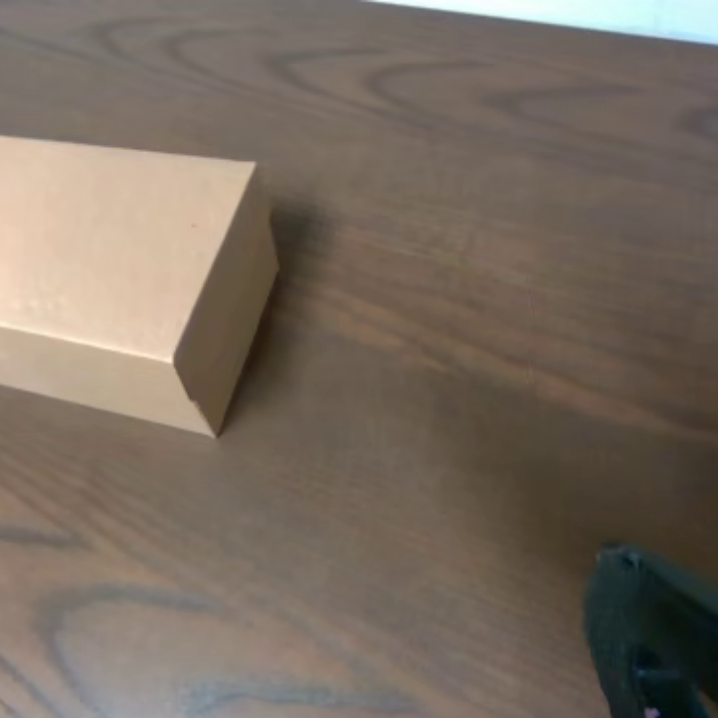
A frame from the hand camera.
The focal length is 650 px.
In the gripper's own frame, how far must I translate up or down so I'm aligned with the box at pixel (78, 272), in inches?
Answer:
down 1.2 in
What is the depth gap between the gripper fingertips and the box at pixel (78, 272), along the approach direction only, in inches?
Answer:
10.1 in
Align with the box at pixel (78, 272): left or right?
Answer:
left
